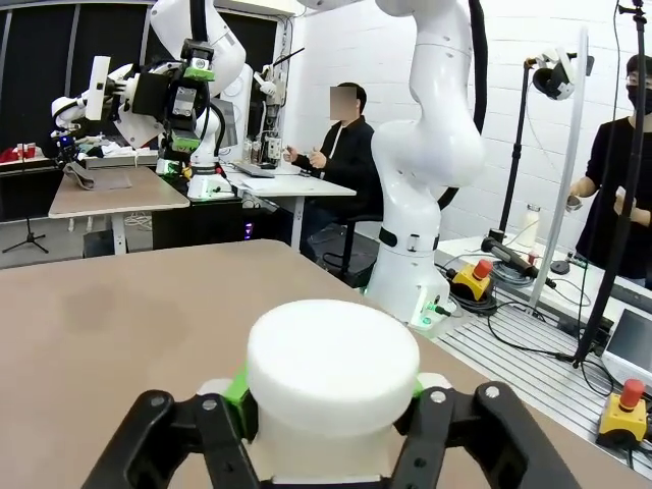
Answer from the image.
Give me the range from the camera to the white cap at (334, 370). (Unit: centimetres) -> 9.4 centimetres
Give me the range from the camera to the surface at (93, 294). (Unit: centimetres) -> 43.2 centimetres
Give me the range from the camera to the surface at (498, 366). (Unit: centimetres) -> 60.3 centimetres
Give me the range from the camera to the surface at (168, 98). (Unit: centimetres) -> 36.1 centimetres
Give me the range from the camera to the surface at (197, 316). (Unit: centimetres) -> 42.6 centimetres
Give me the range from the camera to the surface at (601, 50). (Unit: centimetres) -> 163.9 centimetres
